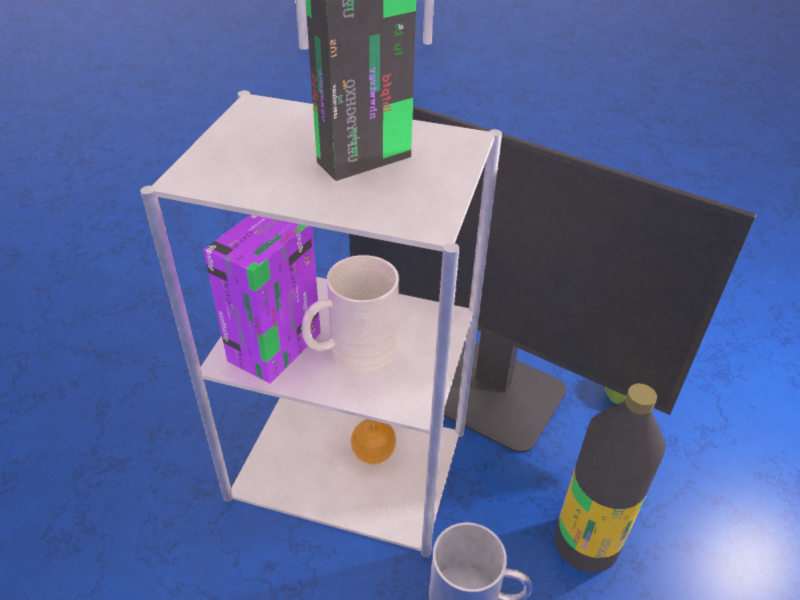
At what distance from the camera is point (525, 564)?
95.4cm

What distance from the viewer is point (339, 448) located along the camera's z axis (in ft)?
3.54

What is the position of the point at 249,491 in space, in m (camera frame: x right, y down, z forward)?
(-0.215, 0.274, 1.022)

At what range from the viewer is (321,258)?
1.42 metres

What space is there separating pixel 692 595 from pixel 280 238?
0.70 metres

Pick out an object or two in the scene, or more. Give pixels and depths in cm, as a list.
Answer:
- box [263,292]: 74.9 cm

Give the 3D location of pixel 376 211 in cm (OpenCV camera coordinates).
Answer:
(-2.1, -8.1, 65.1)

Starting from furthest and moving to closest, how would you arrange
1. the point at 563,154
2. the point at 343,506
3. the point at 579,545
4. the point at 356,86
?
the point at 343,506 → the point at 579,545 → the point at 563,154 → the point at 356,86

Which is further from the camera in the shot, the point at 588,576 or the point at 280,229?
the point at 588,576

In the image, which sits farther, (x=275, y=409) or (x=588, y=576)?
(x=275, y=409)

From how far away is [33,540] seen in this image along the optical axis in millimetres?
967

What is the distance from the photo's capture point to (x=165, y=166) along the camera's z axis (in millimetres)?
1664

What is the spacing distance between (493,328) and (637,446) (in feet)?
1.10

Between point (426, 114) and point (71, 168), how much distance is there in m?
1.08

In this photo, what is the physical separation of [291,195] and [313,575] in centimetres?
53.2

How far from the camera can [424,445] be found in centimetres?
108.6

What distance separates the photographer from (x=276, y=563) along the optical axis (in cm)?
94.9

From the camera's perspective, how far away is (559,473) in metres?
1.06
